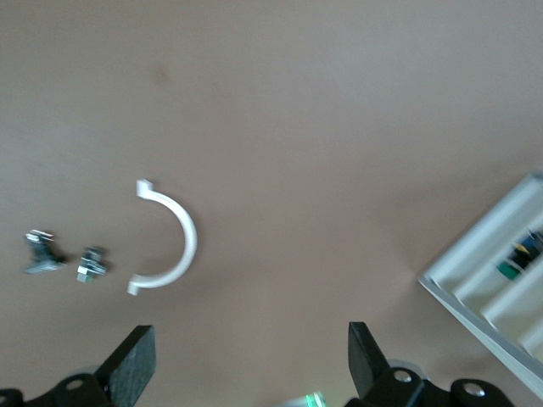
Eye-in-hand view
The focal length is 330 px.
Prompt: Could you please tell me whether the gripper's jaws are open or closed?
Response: They are open.

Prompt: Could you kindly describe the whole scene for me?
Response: The photo looks onto a plain beige surface, with two black gripper jaws reaching in from the bottom edge. On the left are a white C-shaped piece and two small metallic parts. On the right is part of a white ridged tray holding a small dark and green object, and something with a bright green glow is partly visible at the bottom.

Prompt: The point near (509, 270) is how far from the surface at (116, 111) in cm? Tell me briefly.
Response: I'd say 64.8 cm.

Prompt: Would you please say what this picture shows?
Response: A robot gripper's black jaws are over a plain beige surface with a white curved piece, two small metallic parts and part of a white tray on it.

